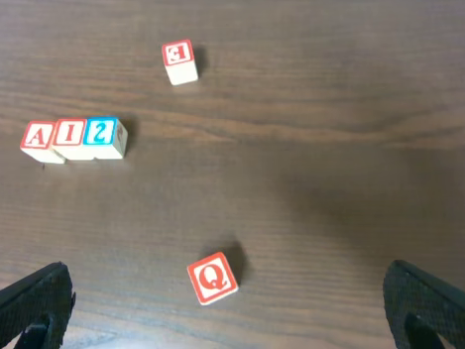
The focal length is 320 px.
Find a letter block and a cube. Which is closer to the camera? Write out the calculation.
Letter block: at (211, 276), depth ~ 24.2 cm
Cube: at (178, 57), depth ~ 32.5 cm
Compare the depths: 24.2 < 32.5
Closer: letter block
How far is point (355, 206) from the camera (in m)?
0.282
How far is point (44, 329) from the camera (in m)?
0.086
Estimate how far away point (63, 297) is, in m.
0.093
